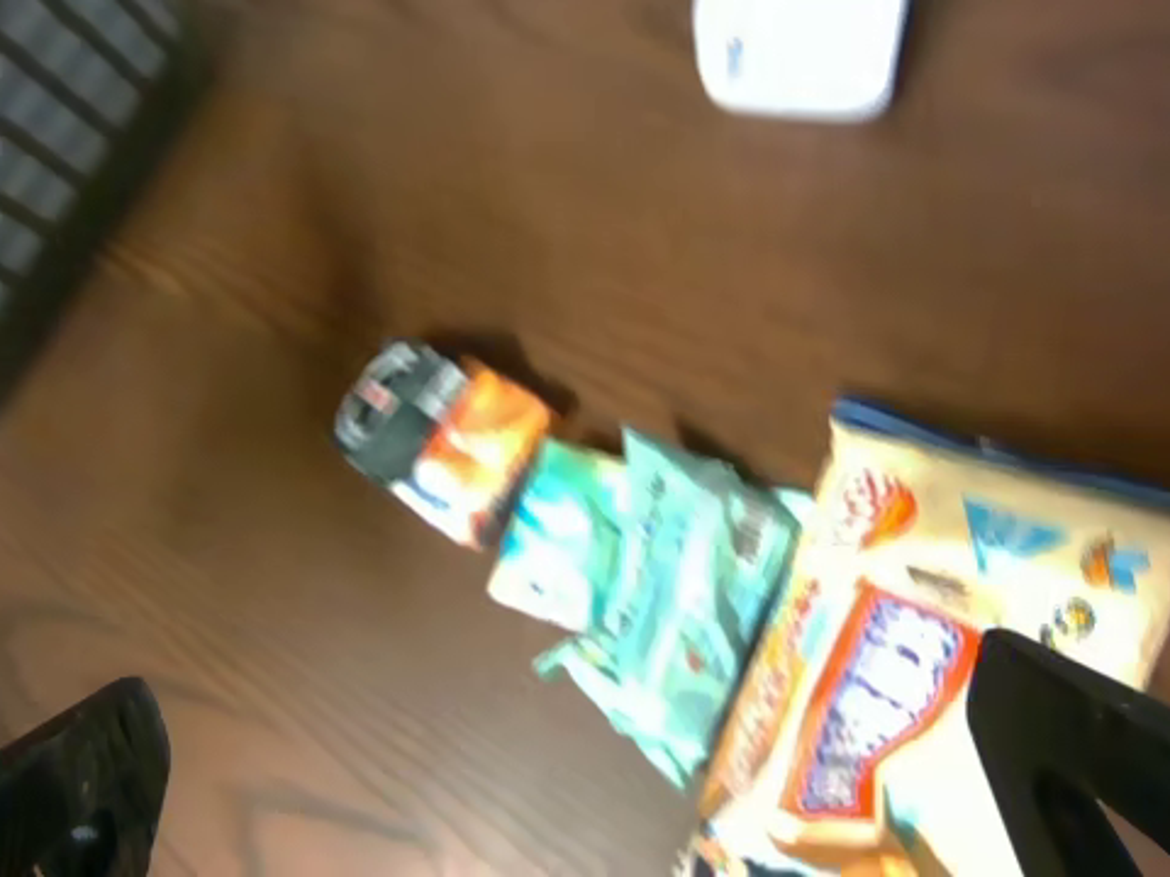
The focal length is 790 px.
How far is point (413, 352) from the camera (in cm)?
37.2
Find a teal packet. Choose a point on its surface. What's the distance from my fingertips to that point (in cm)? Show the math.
Where the fingertips would meet: at (539, 725), depth ≈ 9.5 cm
Teal packet: at (654, 661), depth ≈ 29.0 cm
Ahead = object depth - fingertip depth = 29.0 - 9.5 = 19.5 cm
Right of the fingertips ≈ 4.2 cm
Down from the fingertips ≈ 4.8 cm
Distance = √(ahead² + right² + down²) = √(19.5² + 4.2² + 4.8²) = 20.5 cm
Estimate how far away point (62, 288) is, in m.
0.51
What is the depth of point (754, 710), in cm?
27.9
